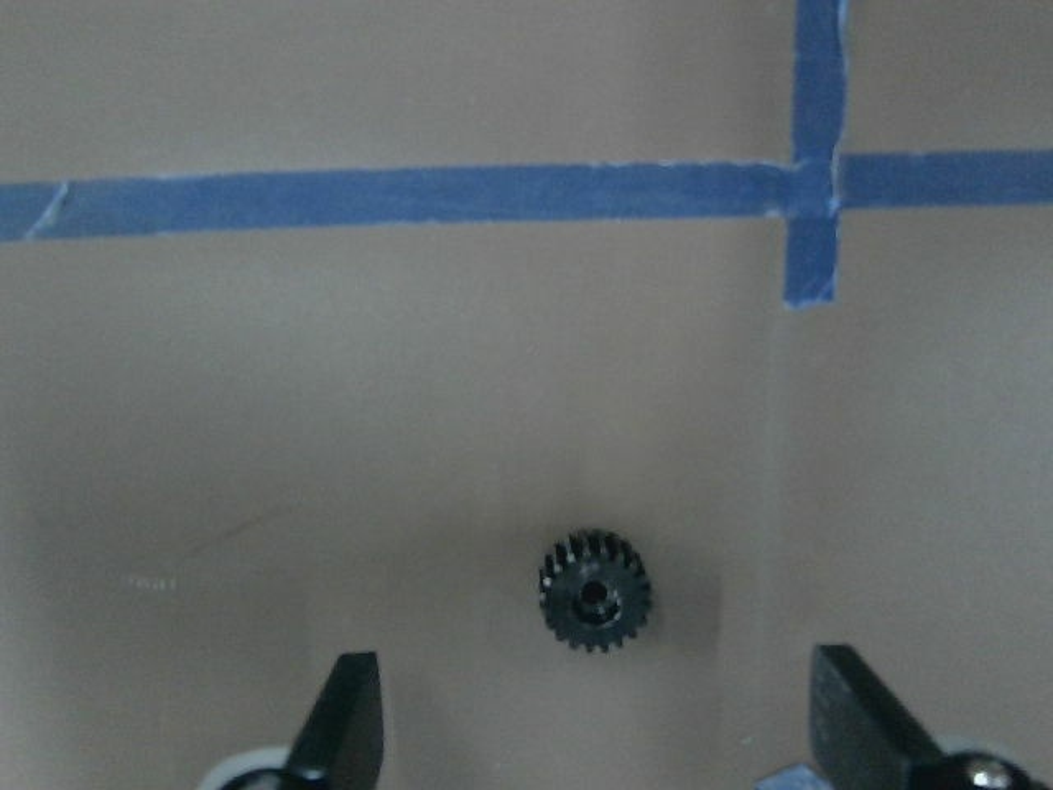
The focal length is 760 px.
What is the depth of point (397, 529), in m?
0.153
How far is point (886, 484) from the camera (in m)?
0.155
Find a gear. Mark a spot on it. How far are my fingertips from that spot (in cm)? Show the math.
Where the fingertips would meet: pixel (590, 671), depth: about 16.0 cm
Gear: pixel (594, 585), depth: about 15.0 cm
Ahead = object depth - fingertip depth = 15.0 - 16.0 = -1.0 cm
Right of the fingertips: about 0.0 cm
Down from the fingertips: about -2.1 cm
Straight-line distance = sqrt(ahead^2 + right^2 + down^2) = sqrt((-1.0)^2 + 0.0^2 + (-2.1)^2) = 2.3 cm
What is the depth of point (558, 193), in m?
0.141
